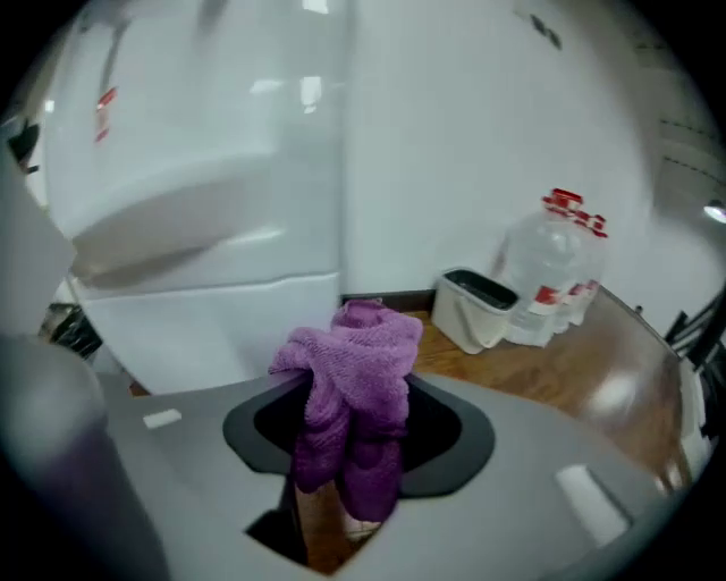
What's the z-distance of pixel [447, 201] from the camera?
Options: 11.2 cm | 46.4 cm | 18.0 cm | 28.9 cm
46.4 cm
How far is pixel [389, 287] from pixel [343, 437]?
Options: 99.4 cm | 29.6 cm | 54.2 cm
54.2 cm
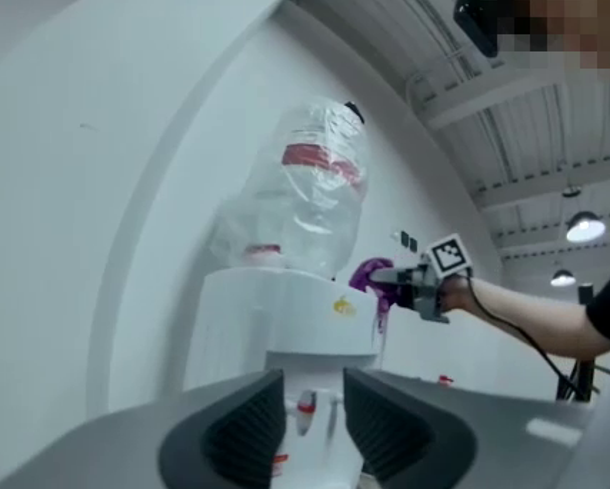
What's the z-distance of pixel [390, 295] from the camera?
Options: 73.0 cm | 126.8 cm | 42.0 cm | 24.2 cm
42.0 cm
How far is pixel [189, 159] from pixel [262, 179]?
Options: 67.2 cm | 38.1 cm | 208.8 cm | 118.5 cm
38.1 cm
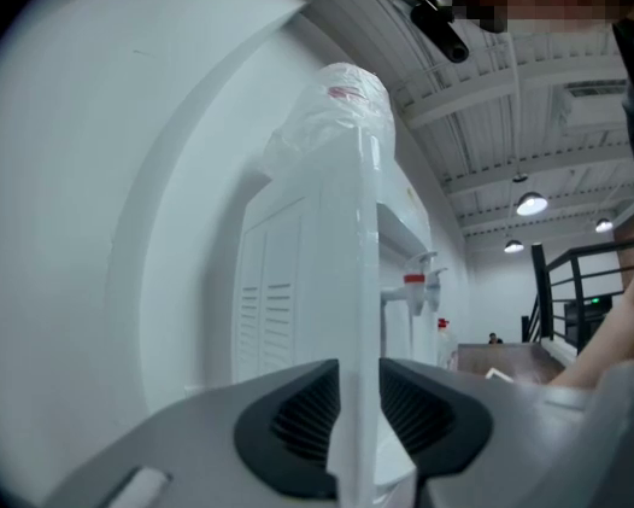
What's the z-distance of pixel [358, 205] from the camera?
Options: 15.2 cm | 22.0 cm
15.2 cm
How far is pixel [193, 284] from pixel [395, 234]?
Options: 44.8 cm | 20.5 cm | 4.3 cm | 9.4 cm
44.8 cm
